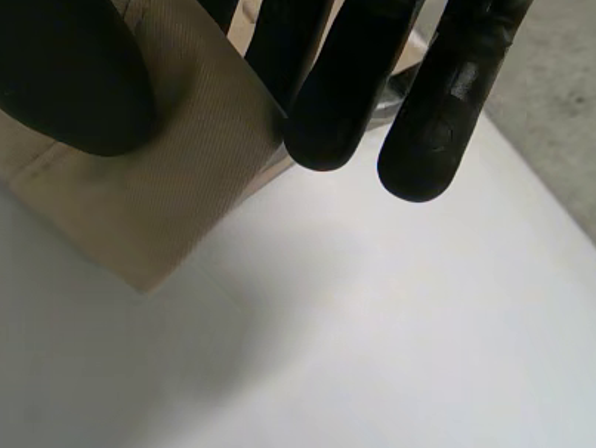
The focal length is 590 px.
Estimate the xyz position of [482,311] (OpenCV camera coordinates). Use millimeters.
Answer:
(132, 62, 439)

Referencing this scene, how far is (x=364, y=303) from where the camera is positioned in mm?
372

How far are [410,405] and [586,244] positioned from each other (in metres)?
0.337

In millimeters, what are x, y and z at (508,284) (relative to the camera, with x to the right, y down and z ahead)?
(162, 46, 475)

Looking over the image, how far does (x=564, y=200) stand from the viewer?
619mm

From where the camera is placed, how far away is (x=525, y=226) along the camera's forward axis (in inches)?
21.43

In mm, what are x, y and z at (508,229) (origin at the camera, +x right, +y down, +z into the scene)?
(178, 4, 520)

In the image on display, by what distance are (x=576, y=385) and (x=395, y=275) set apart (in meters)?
0.170

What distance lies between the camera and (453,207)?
1.602ft

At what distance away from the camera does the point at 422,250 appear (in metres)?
0.435

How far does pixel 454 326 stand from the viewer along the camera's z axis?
1.355ft

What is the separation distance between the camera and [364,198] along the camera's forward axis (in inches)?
16.68

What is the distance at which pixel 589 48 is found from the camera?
23.21 inches

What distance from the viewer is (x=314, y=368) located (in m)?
0.321
